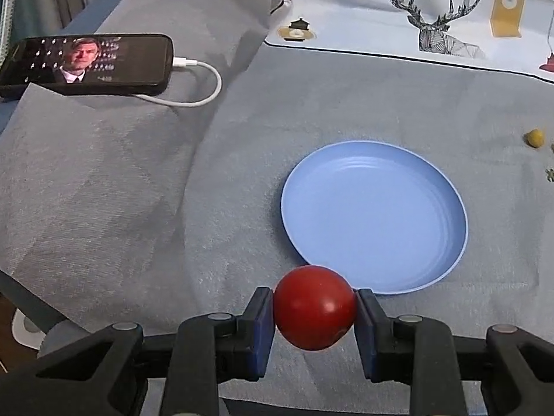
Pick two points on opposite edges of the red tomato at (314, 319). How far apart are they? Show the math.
Real span ≈ 2.8 cm
Opposite edges: (314, 266), (314, 350)
Span in the image = 350 - 266 = 84 px
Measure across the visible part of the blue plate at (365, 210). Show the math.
Real span ≈ 19.9 cm
Opposite edges: (292, 171), (458, 260)
Span in the image = sqrt((458 - 292)^2 + (260 - 171)^2) = 188 px
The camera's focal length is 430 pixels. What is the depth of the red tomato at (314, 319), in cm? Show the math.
Distance from the camera = focal length * real span / span in the image = 430 * 2.8 / 84 = 14.3 cm
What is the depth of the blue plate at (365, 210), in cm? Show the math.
Distance from the camera = focal length * real span / span in the image = 430 * 19.9 / 188 = 45.5 cm
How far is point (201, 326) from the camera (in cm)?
9.6
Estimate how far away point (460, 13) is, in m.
0.718
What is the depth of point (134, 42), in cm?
36.0
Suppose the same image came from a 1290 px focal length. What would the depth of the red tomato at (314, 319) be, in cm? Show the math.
Distance from the camera = focal length * real span / span in the image = 1290 * 2.8 / 84 = 43.0 cm
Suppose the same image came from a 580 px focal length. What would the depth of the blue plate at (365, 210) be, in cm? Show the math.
Distance from the camera = focal length * real span / span in the image = 580 * 19.9 / 188 = 61.4 cm
